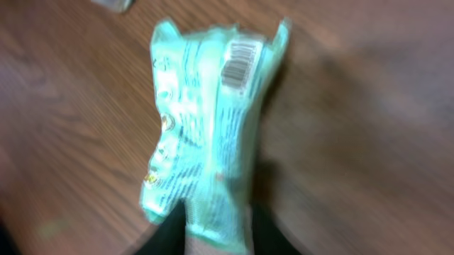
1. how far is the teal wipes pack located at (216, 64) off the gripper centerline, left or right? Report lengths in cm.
0.4 cm to the left
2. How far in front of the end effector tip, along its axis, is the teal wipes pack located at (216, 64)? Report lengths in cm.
4.0 cm
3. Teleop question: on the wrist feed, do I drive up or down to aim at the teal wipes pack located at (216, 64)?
up
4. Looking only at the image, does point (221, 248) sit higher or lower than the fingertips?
lower
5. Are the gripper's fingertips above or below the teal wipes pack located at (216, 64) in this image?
below
